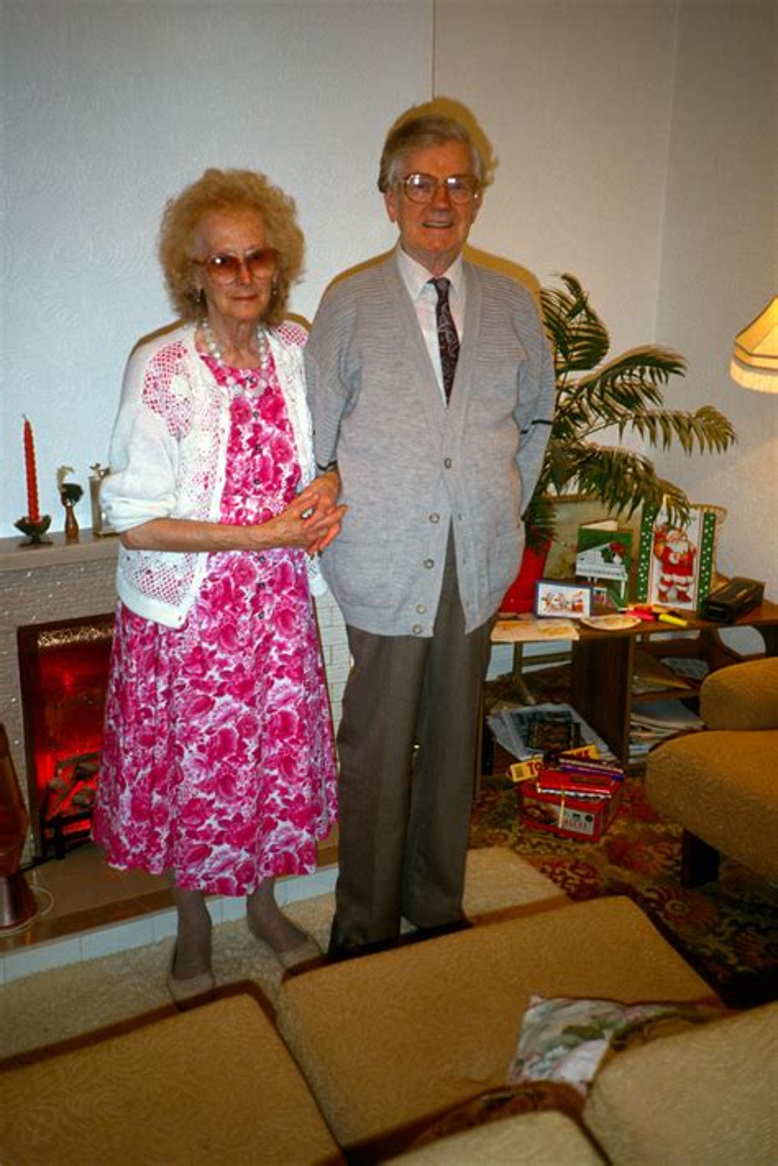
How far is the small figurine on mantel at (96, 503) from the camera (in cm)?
232.6
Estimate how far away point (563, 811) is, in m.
2.750
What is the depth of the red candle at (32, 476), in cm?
221.9
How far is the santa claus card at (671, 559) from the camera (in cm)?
313.1
